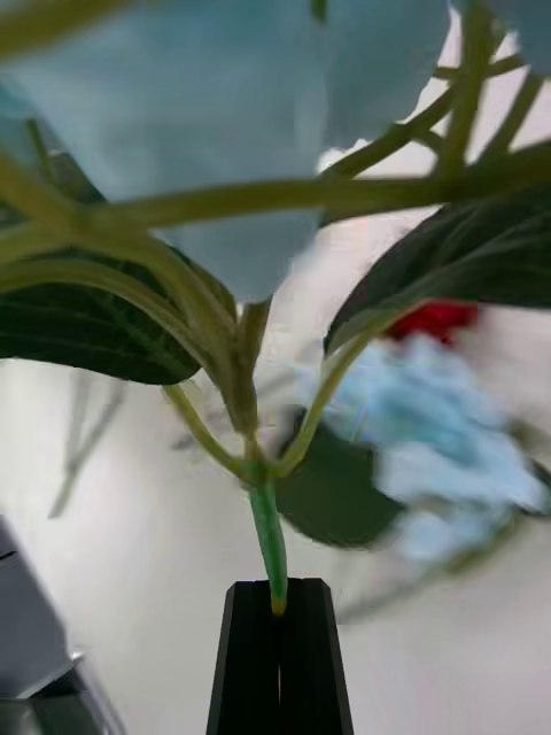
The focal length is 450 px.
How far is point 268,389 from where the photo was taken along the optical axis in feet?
1.350

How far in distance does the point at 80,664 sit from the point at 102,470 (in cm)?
19.2

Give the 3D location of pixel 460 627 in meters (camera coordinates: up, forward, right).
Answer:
(-0.167, 0.289, 0.124)

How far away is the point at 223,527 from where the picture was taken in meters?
0.403

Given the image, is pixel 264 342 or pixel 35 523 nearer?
pixel 264 342

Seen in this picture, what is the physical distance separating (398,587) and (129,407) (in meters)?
0.333

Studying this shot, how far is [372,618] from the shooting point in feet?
1.046

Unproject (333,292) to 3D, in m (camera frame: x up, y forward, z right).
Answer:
(0.068, 0.398, 0.056)

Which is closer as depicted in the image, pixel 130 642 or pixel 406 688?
pixel 406 688

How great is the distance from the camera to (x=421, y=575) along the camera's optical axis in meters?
0.308

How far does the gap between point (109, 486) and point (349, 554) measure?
11.16 inches

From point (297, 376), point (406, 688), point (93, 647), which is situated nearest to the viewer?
point (406, 688)

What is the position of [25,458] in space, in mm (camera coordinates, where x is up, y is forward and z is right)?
(-119, 594, -323)

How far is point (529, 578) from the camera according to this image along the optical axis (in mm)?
275

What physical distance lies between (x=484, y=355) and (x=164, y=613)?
0.358 metres

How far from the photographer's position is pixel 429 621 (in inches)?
11.76

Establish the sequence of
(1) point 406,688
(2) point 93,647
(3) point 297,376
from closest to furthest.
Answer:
(1) point 406,688 → (3) point 297,376 → (2) point 93,647

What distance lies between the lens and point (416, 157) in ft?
1.239

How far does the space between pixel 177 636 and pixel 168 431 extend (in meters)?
0.189

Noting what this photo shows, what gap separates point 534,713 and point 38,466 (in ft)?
1.817

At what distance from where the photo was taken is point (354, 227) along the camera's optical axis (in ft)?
1.320

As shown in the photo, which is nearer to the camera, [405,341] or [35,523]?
[405,341]

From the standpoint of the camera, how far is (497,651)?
0.276 meters
